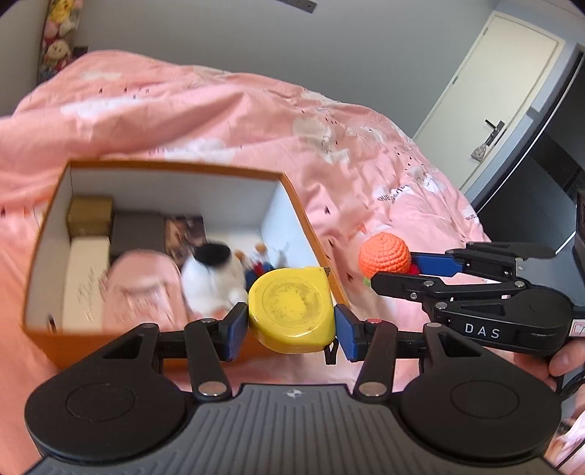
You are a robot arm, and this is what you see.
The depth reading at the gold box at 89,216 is 257 millimeters.
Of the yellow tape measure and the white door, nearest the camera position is the yellow tape measure.
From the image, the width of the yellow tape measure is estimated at 45 millimeters.
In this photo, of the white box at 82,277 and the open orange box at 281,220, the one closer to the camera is the white box.
